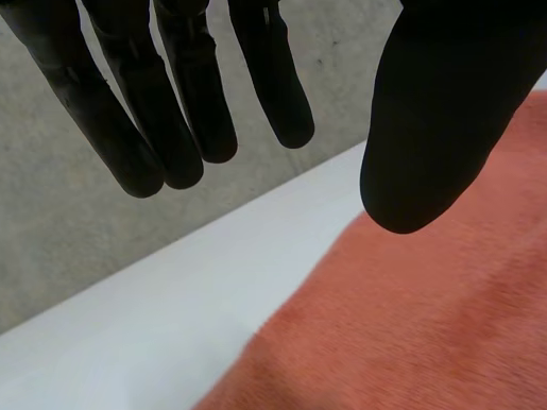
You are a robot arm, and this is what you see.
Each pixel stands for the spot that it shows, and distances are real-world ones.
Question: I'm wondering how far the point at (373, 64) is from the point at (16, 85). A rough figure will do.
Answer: 54 cm

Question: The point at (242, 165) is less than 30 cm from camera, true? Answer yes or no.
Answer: No

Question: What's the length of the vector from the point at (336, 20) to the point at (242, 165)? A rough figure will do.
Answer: 28 cm

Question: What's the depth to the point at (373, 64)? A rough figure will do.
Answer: 71 cm

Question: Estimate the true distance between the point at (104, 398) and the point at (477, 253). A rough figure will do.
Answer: 31 cm

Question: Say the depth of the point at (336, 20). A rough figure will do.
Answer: 67 cm

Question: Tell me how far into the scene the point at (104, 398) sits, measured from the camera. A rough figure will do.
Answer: 32 cm

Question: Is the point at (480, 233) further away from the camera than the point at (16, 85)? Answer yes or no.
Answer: No

